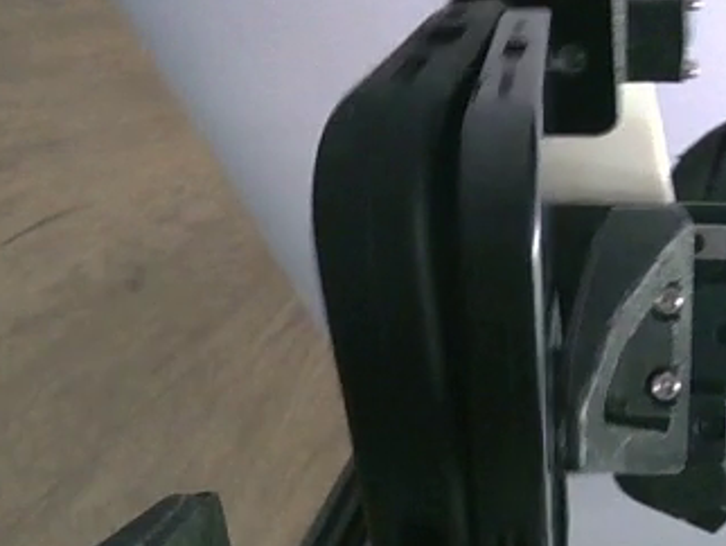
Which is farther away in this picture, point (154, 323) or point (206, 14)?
Point (206, 14)

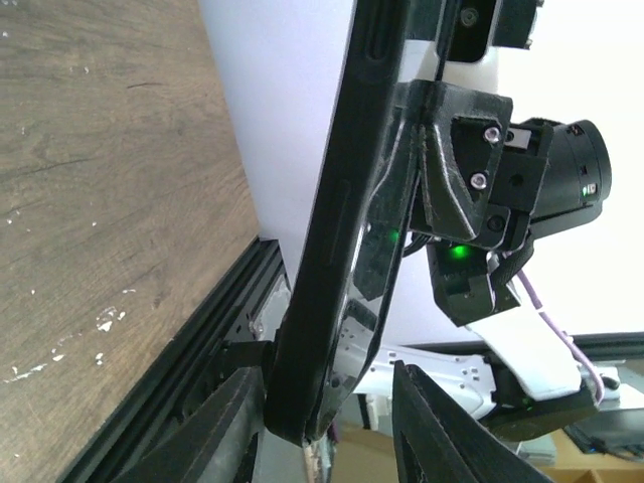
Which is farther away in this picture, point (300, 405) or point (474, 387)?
Point (474, 387)

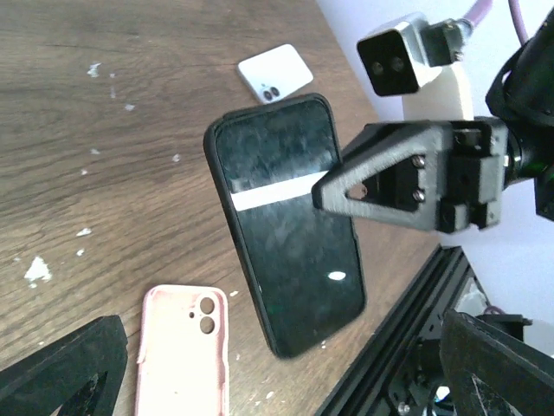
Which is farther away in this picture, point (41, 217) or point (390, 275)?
Point (390, 275)

